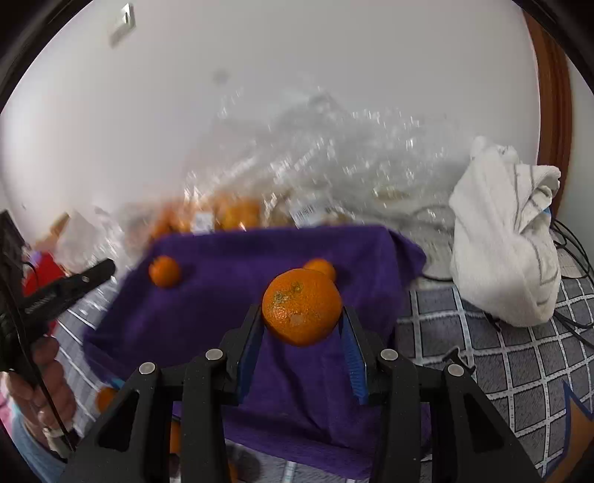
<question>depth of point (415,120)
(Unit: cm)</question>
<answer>About 22.4cm</answer>
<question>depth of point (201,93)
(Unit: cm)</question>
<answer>About 29.4cm</answer>
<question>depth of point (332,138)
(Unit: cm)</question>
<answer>About 28.0cm</answer>
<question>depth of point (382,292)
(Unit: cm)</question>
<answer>About 17.0cm</answer>
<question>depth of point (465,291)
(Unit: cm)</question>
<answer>About 15.7cm</answer>
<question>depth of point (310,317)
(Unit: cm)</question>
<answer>About 9.9cm</answer>
